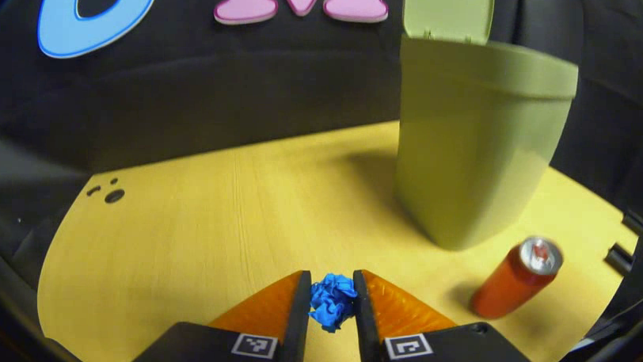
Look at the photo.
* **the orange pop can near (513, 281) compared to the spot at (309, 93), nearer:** orange pop can near (513, 281)
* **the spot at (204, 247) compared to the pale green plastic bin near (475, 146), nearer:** pale green plastic bin near (475, 146)
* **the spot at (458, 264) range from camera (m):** 0.286
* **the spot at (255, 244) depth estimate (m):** 0.335
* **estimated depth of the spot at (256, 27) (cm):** 35.7
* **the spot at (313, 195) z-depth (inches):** 16.9
